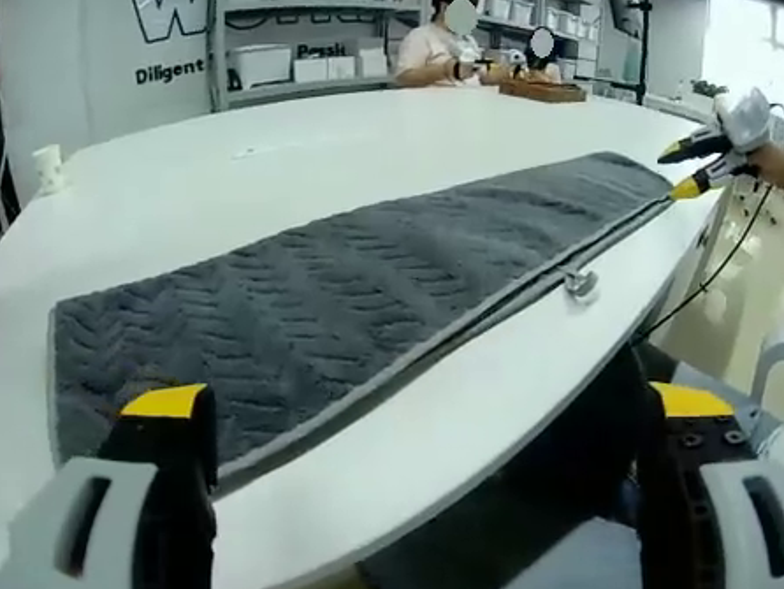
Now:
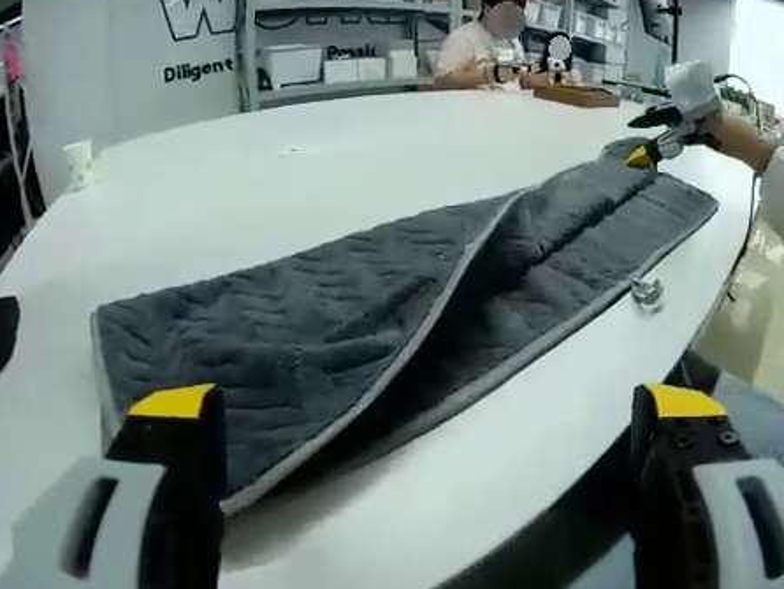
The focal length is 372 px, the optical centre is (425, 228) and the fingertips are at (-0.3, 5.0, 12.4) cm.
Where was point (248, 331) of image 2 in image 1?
[183, 322]
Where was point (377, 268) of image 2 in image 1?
[307, 262]
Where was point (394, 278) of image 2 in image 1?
[322, 272]
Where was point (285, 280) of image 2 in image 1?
[220, 276]
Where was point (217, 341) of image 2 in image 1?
[155, 333]
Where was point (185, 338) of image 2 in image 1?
[128, 329]
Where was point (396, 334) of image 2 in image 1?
[319, 323]
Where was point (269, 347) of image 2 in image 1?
[201, 337]
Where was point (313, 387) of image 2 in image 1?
[237, 371]
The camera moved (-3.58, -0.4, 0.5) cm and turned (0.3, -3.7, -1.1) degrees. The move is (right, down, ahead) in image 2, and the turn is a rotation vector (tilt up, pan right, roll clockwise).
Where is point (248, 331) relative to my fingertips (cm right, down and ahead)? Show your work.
Same point in image 1: (183, 322)
Lens distortion: too large to triangulate
Depth ≈ 20.0 cm
Right of the camera ≈ -10.7 cm
Down from the camera ≈ 6.2 cm
From the fingertips = (right, down, depth) - fingertips = (-10.7, 6.2, 20.0) - (-0.3, 5.0, 12.4) = (-10.4, 1.2, 7.6) cm
Would closing now pinch that exact spot? no
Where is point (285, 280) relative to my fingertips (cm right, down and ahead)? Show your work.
Same point in image 1: (220, 276)
Lens distortion: too large to triangulate
Depth ≈ 25.0 cm
Right of the camera ≈ -10.0 cm
Down from the camera ≈ 3.7 cm
From the fingertips = (right, down, depth) - fingertips = (-10.0, 3.7, 25.0) - (-0.3, 5.0, 12.4) = (-9.7, -1.3, 12.6) cm
Would closing now pinch that exact spot? no
